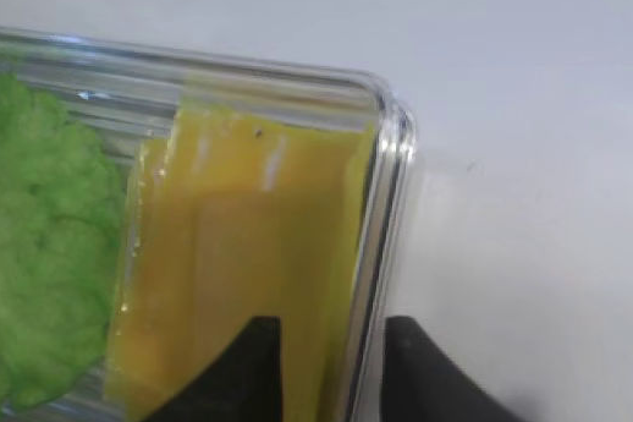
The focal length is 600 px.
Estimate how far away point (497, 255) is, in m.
0.184
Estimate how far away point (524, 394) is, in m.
0.182
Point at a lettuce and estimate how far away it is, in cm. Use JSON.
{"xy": [29, 188], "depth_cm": 20.0}
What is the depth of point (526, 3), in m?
0.182
